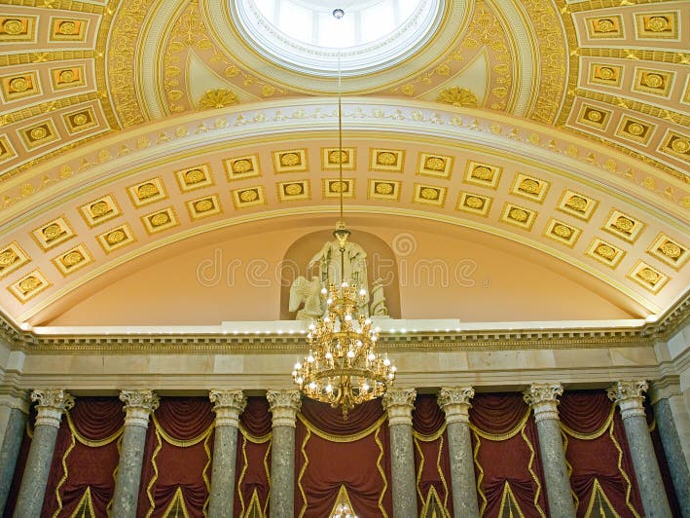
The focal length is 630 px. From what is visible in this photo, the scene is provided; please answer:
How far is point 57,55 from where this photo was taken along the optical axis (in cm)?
949

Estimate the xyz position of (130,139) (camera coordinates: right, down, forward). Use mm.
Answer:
(-3921, -2183, 11522)

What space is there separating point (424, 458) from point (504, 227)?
5135 millimetres

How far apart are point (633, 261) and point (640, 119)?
3254 mm

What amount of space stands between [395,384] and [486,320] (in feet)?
8.12

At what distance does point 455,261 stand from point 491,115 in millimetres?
3512

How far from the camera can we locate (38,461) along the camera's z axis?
11.4 meters

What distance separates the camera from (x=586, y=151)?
11.5m

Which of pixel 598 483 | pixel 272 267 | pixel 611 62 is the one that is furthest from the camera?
pixel 272 267

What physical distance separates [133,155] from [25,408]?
5.28 metres

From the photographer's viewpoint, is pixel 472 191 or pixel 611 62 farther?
pixel 472 191

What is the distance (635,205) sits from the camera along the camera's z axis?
11.4 m

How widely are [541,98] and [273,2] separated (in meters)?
5.03

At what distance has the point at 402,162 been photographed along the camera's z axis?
12.6 metres

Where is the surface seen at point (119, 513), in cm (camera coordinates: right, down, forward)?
(-393, 443, 1094)

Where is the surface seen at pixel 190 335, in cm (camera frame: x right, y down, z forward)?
(-302, 149, 1230)

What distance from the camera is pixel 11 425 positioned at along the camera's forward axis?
11.6m

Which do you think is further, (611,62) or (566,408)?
(566,408)

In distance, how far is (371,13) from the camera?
11743mm

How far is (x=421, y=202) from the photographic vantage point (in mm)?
13613

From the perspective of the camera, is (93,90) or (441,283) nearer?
(93,90)

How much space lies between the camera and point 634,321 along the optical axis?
493 inches

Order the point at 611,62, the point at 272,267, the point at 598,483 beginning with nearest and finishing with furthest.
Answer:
the point at 611,62 < the point at 598,483 < the point at 272,267
